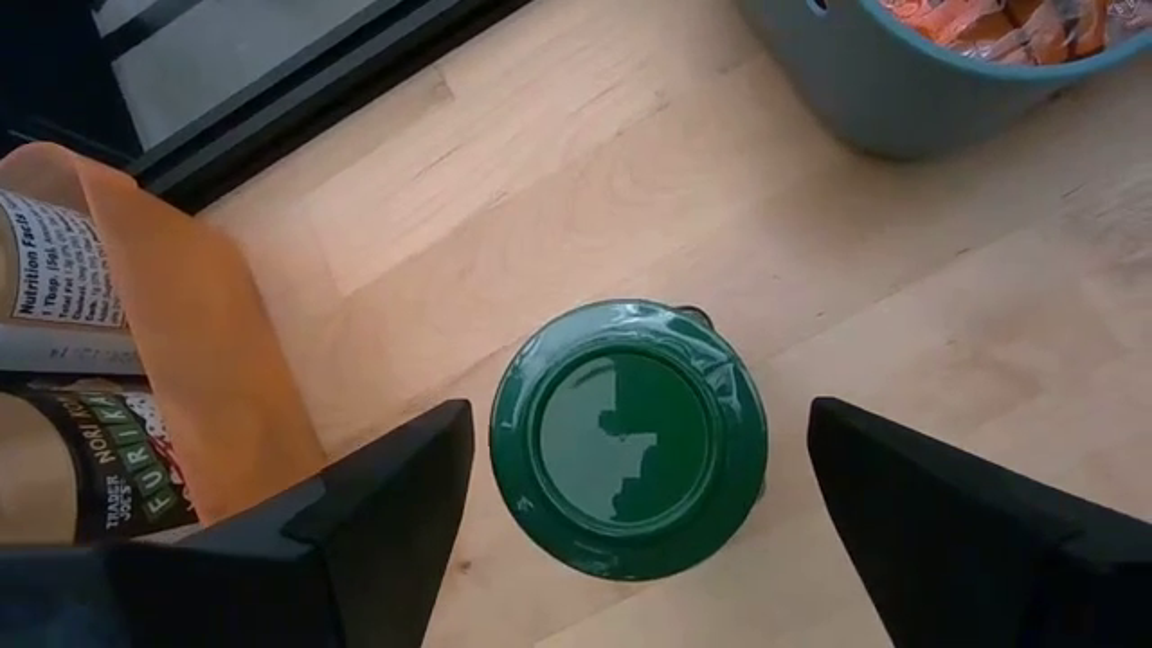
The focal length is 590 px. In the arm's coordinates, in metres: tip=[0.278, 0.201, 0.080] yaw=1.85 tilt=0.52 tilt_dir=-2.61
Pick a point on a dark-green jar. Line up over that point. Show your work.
Dark-green jar: pixel (629, 438)
Where the gripper would land: (634, 431)
Gap right in the image: about 0.000 m
Gap up in the image: about 0.000 m
Image right, in the arm's axes = (cos(yaw), sin(yaw)) = (cos(1.85), sin(1.85)) = (-0.276, 0.961)
Image up, in the arm's axes = (-sin(yaw), cos(yaw)) = (-0.961, -0.276)
Move = gap right * image right + gap up * image up = 0.000 * (-0.276, 0.961) + 0.000 * (-0.961, -0.276) = (0.000, 0.000) m
Goal = tip + move = (0.278, 0.201) + (0.000, 0.000) = (0.278, 0.201) m
Distance to move = sqrt(0.000^2 + 0.000^2) = 0.000 m
Lined up already (within 0.02 m)? 0.000 < 0.02, so yes
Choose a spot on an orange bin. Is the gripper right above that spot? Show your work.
Orange bin: pixel (180, 342)
Where the gripper would land: (634, 431)
Gap right in the image: about -0.137 m
Gap up in the image: about 0.026 m
Image right, in the arm's axes = (cos(yaw), sin(yaw)) = (cos(1.85), sin(1.85)) = (-0.276, 0.961)
Image up, in the arm's axes = (-sin(yaw), cos(yaw)) = (-0.961, -0.276)
Move = gap right * image right + gap up * image up = -0.137 * (-0.276, 0.961) + 0.026 * (-0.961, -0.276) = (0.013, -0.139) m
Goal = tip + move = (0.278, 0.201) + (0.013, -0.139) = (0.291, 0.062) m
Distance to move = sqrt(0.013^2 + (-0.139)^2) = 0.140 m
Lined up (within 0.02 m)? 0.140 >= 0.02, so no
